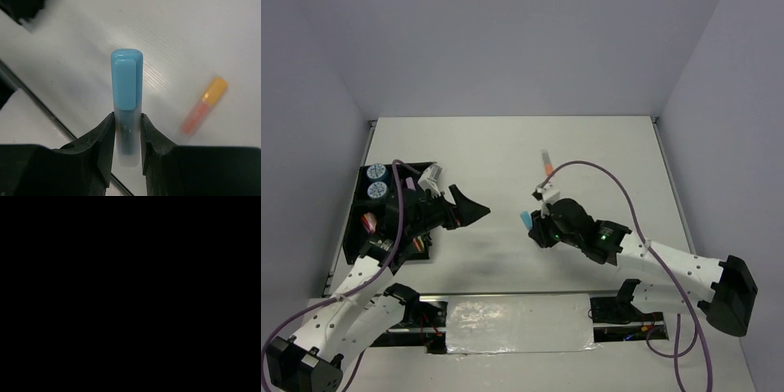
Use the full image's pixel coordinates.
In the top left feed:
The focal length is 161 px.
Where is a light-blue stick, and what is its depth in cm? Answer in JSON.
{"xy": [126, 94], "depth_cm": 11.9}
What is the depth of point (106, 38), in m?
0.303
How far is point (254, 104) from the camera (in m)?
0.245
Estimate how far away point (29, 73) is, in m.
0.337
